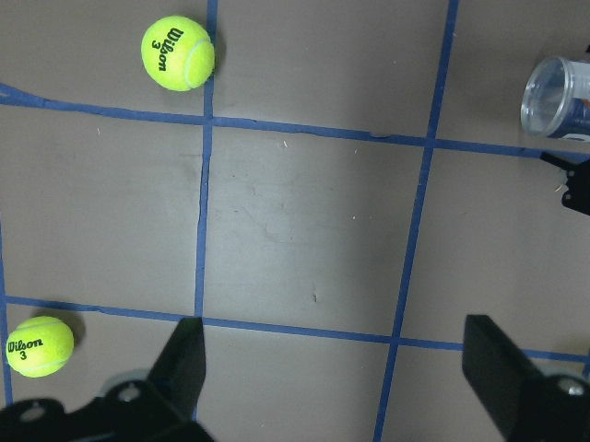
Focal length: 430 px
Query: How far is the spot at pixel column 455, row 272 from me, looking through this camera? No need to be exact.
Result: 495 mm
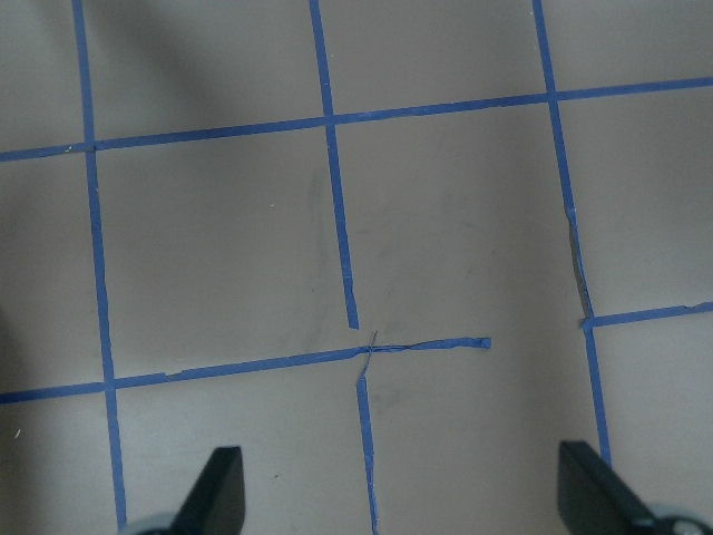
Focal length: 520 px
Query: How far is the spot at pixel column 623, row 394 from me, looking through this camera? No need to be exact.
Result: 521 mm
